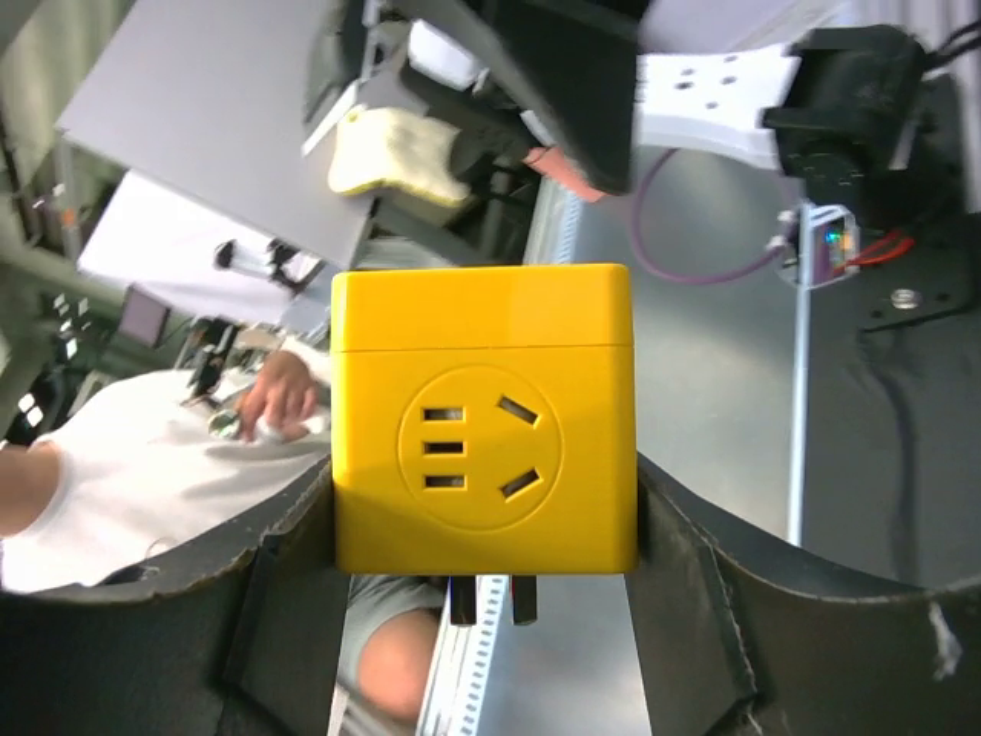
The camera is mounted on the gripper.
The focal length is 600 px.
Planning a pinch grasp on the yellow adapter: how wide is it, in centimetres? 5.6 cm
